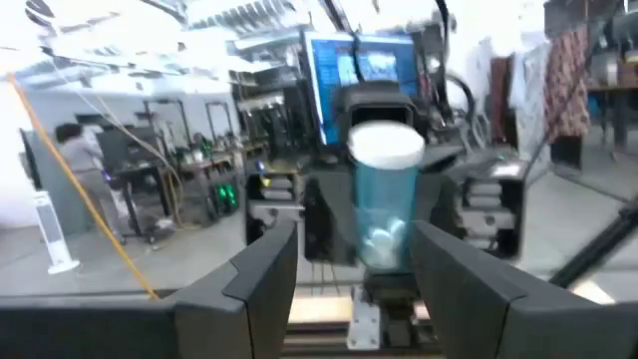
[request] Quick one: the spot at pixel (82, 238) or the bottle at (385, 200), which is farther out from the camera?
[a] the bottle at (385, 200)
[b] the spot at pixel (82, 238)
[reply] [b]
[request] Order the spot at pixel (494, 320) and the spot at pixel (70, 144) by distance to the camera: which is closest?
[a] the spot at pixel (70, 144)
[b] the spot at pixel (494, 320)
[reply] [b]
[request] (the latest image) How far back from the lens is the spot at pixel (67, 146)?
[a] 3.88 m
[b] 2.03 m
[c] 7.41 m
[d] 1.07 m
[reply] [a]
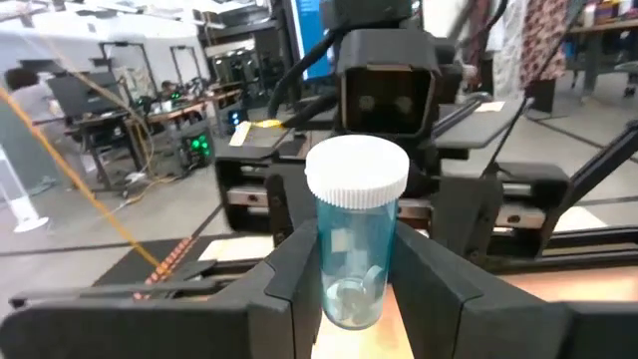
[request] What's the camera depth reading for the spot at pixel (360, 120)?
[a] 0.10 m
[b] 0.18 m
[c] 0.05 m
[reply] [b]
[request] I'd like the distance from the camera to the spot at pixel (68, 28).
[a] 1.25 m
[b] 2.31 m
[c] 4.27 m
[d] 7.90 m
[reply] [c]
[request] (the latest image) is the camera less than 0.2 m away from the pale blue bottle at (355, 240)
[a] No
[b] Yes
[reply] [b]
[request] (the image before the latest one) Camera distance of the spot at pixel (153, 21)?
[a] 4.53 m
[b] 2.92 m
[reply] [a]
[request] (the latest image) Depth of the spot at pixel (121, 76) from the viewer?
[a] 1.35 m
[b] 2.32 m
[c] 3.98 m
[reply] [c]
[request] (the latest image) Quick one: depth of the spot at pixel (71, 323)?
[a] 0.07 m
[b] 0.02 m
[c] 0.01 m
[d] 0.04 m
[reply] [d]
